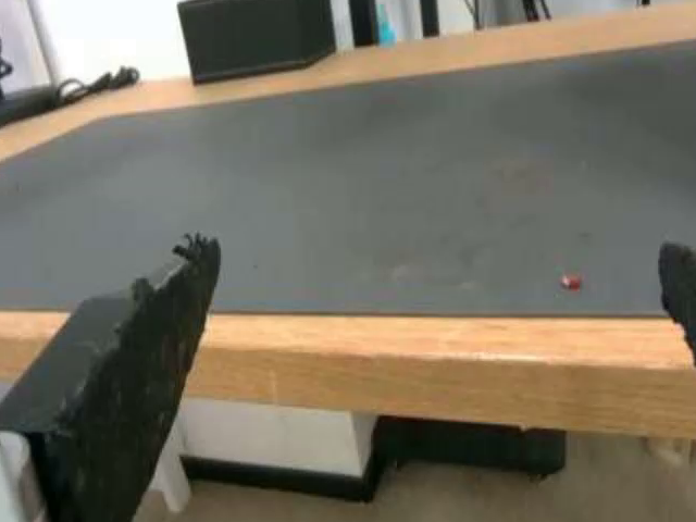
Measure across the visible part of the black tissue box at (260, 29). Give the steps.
Actual size: about 23.3 cm
Opposite edges: (185, 44), (331, 15)
Size in the image = sqrt((331 - 185)^2 + (44 - 15)^2) = 149 px
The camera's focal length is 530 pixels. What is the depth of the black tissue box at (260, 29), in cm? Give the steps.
Depth = focal length * actual size / size in the image = 530 * 23.3 / 149 = 82.9 cm
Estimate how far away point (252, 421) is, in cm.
126.6
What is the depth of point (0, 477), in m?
0.068
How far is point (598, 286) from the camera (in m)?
0.246
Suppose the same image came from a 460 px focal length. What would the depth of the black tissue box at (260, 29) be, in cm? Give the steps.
Depth = focal length * actual size / size in the image = 460 * 23.3 / 149 = 71.9 cm
